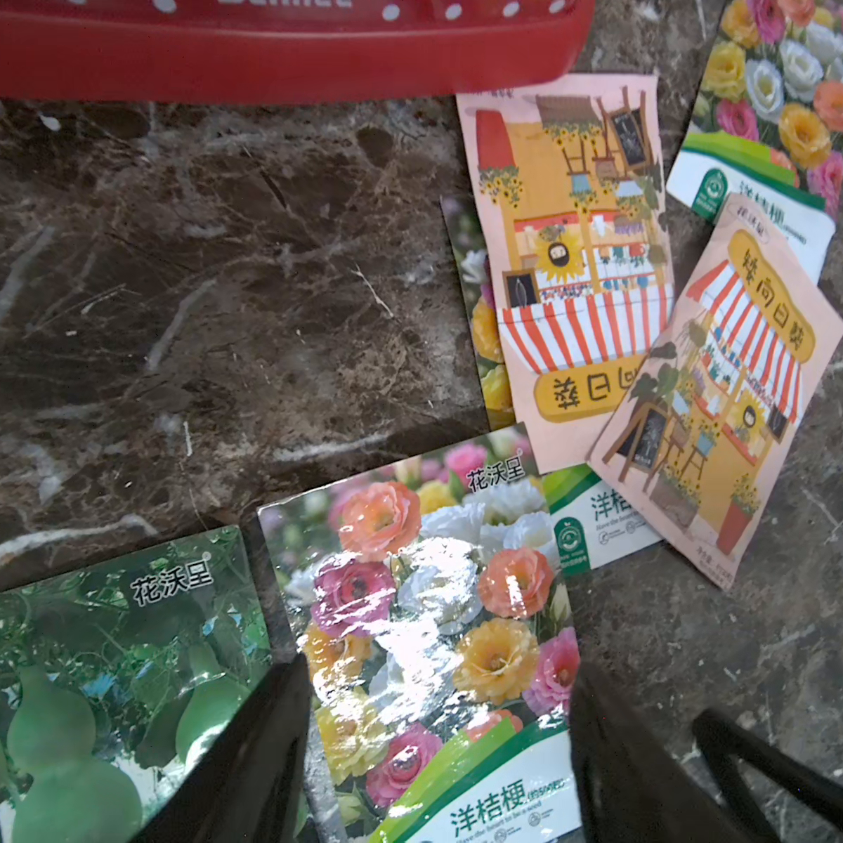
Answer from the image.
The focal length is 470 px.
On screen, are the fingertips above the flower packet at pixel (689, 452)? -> No.
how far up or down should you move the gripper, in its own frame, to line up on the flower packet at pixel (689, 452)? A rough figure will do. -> 3 cm down.
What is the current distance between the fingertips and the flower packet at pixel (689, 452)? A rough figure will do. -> ~20 cm.
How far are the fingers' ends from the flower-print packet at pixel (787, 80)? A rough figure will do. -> ~37 cm.
